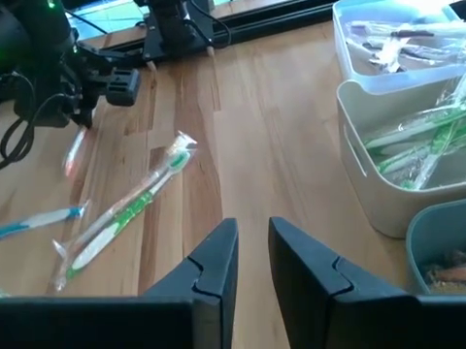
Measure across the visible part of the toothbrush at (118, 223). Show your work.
Physical span ~ 19.3 cm
Edge pixels: (66, 277), (189, 152)
Apparent span = sqrt((189 - 66)**2 + (277 - 152)**2) = 175 px
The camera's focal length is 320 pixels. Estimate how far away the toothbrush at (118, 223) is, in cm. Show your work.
Distance from the camera = focal length * physical span / apparent span = 320 * 19.3 / 175 = 35.3 cm
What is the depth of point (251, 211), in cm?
32.2
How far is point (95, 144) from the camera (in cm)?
44.7
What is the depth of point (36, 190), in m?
0.41
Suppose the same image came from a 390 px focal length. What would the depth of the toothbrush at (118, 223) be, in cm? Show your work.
Distance from the camera = focal length * physical span / apparent span = 390 * 19.3 / 175 = 43.0 cm
